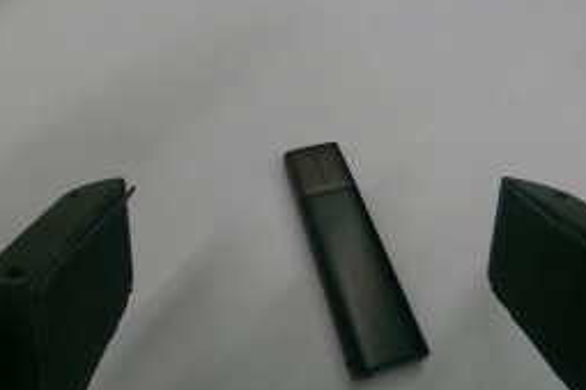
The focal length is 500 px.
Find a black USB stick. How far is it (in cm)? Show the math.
Position in the image: (357, 271)
Edges: (303, 148), (391, 368)
Apparent size = √((391 − 303)² + (368 − 148)²) = 237 px
Physical size ≈ 6.0 cm
Distance from the camera = focal length × physical size / apparent size = 500 × 6.0 / 237 = 12.7 cm
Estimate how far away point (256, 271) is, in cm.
12.7
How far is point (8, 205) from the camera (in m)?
0.135
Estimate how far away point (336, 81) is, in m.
0.162
